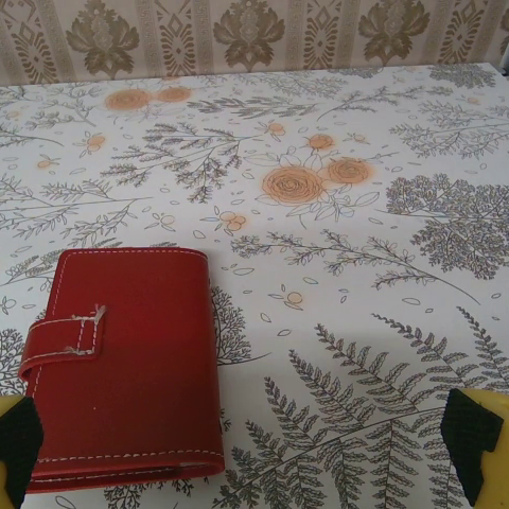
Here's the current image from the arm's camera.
Operator: Ignoring left-right and up-down, how far ahead of the fingers along the gripper's axis is the red card holder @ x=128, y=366 in cm?
Robot: 6
Operator: Does reaching the red card holder mean moving the hand left or right?
Robot: left
